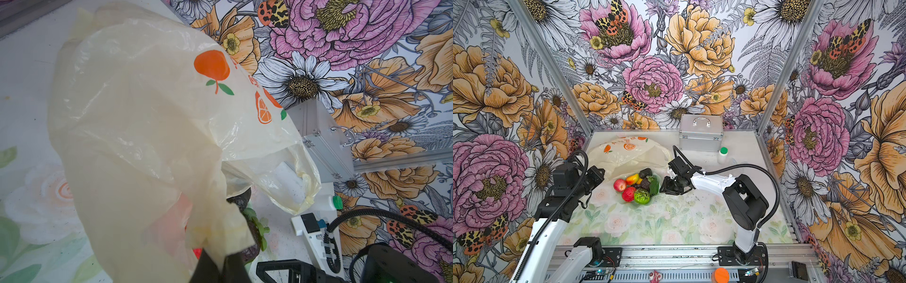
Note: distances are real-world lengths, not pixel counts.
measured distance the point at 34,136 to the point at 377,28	0.727 m.
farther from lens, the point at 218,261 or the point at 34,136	The point at 34,136.
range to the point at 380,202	0.704 m.
